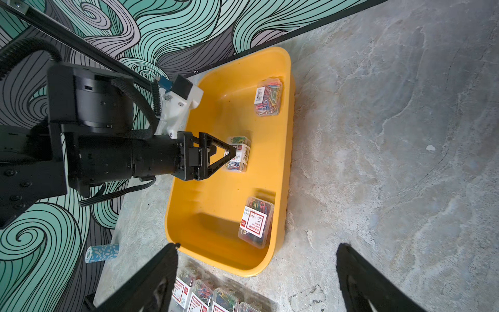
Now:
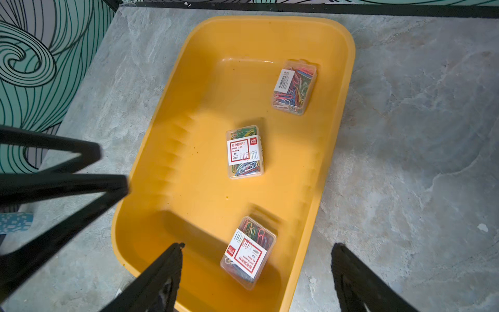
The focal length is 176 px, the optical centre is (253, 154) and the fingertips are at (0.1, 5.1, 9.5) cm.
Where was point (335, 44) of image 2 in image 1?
[282, 60]
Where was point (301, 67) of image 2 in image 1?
[269, 82]
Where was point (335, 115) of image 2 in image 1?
[287, 107]
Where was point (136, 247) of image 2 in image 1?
[182, 237]
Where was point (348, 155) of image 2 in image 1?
[316, 130]
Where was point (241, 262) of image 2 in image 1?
[251, 229]
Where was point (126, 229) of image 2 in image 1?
[175, 229]
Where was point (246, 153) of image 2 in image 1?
[240, 156]
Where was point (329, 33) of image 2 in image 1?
[275, 55]
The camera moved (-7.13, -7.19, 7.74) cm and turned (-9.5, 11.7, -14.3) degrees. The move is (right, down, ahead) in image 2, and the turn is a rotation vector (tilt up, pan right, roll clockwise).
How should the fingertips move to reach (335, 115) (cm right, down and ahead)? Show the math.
Match in image 1: (287, 107)
Lens distortion: small
With the camera's turn undone = (287, 107) rotated by (9.5, -11.7, 14.3) degrees = (266, 82)
Shift in x = 266 - 335 = -69 px
Pixels from centre = 266 - 253 = 13 px
Depth = (focal length · move right - pixels from centre · move ahead) / shift = (176 · (-7.13) - 13 · 7.74) / (-69) = (-1254.88 - 100.62) / (-69) = -1355.5 / (-69) = 19.6 cm
Right of the camera ≈ 9.1 cm
Down from the camera ≈ -4.1 cm
Offset = (right, down, depth) - fingertips = (9.1, -4.1, 19.6) - (0.1, 5.1, 9.5) = (9.0, -9.2, 10.1) cm
If I closed now, would that point be between the fingertips? no
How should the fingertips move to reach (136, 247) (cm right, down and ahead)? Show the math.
Match in image 1: (182, 237)
Lens distortion: small
With the camera's turn undone = (182, 237) rotated by (9.5, -11.7, 14.3) degrees = (125, 186)
Shift in y = 186 - 247 = -61 px
Pixels from centre = 186 - 154 = 32 px
Depth = (focal length · move down - pixels from centre · move ahead) / shift = (176 · (-7.19) - 32 · 7.74) / (-61) = (-1265.44 - 247.68) / (-61) = -1513.12 / (-61) = 24.8 cm
Right of the camera ≈ -16.6 cm
Down from the camera ≈ 12.4 cm
Offset = (right, down, depth) - fingertips = (-16.6, 12.4, 24.8) - (0.1, 5.1, 9.5) = (-16.7, 7.3, 15.3) cm
If I closed now, would that point be between the fingertips? no
